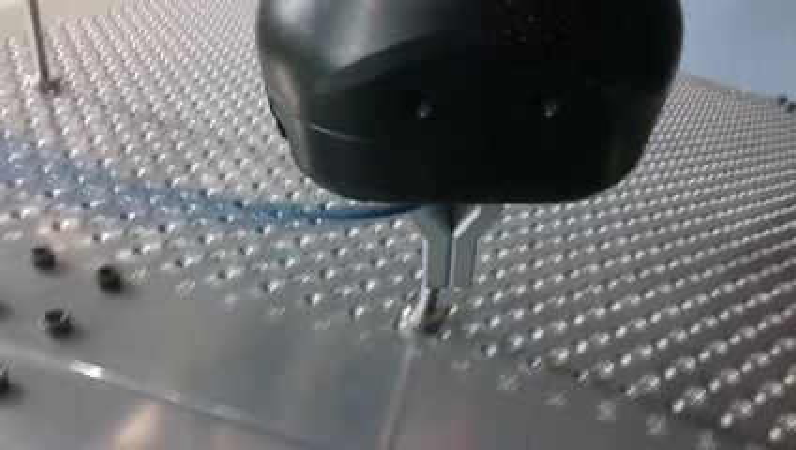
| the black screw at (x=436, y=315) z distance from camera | 26.1 cm |
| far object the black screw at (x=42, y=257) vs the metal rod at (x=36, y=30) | the metal rod |
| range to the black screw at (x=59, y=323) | 21.3 cm |
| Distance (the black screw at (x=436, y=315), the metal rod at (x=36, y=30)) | 31.4 cm |
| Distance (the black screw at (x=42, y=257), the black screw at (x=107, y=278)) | 3.0 cm |
